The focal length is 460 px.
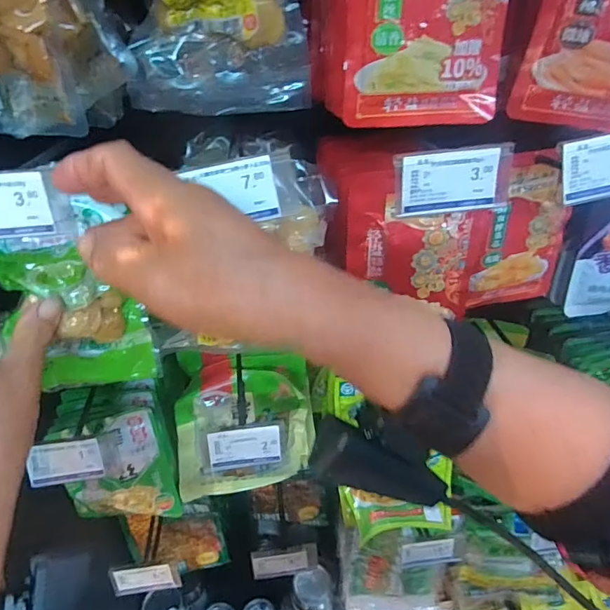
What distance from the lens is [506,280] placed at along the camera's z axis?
1.554 feet

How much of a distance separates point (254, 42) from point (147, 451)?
0.414 metres

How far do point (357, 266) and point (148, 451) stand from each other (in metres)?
0.308

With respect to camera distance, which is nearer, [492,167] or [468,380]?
[468,380]

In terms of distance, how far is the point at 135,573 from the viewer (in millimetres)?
553

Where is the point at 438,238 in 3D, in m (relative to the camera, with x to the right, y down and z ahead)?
(0.114, -0.057, 0.394)

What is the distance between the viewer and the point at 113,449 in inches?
19.19

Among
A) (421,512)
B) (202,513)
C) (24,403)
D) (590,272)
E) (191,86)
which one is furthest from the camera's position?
(202,513)

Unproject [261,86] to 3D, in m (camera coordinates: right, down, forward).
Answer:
(-0.033, -0.164, 0.339)

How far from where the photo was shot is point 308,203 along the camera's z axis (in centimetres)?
40.7

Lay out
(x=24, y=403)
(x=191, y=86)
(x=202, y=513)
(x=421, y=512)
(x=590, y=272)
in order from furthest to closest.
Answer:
(x=202, y=513), (x=421, y=512), (x=590, y=272), (x=191, y=86), (x=24, y=403)

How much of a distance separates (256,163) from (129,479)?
1.272 ft

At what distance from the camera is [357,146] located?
1.435 ft

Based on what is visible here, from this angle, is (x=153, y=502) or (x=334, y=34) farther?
(x=153, y=502)

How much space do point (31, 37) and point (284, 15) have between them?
170mm

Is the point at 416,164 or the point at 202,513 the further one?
the point at 202,513

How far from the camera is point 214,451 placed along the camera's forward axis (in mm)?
426

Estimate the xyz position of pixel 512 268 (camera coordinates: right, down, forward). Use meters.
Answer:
(0.210, -0.038, 0.467)

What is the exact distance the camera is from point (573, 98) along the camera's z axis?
343 mm

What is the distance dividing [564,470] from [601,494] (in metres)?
0.032

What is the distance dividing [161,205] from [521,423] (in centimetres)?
18.9

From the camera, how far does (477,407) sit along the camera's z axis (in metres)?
0.206

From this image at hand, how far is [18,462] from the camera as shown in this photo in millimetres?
291
